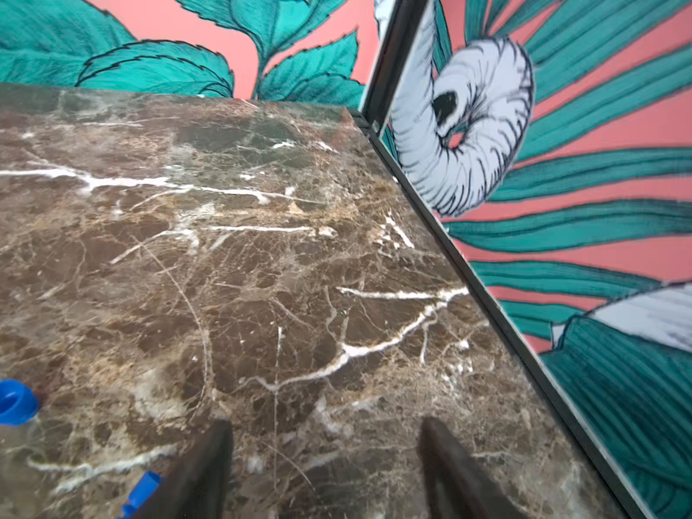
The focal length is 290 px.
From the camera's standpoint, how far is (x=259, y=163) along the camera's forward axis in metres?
0.289

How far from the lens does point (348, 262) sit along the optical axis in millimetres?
244

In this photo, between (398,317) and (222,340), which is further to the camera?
(398,317)

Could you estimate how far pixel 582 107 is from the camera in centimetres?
25.5

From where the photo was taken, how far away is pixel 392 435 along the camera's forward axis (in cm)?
17.1

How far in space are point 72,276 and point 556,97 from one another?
15.50 inches

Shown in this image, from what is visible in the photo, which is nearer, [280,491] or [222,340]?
[280,491]

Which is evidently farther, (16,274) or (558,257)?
(558,257)

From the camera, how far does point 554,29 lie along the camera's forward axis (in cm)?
26.7

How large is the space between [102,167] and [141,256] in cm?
10.0

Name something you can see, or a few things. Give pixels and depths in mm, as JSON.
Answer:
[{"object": "stopper", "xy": [6, 401], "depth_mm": 116}]

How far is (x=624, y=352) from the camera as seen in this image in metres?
0.245

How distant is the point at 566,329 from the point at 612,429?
0.254ft

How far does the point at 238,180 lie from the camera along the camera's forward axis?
0.265 m

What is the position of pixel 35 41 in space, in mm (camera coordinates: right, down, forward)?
(-319, -209, 276)

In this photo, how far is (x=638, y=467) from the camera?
243 millimetres

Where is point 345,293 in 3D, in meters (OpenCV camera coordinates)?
(-0.002, 0.025, 0.223)

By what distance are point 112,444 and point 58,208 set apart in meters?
0.166
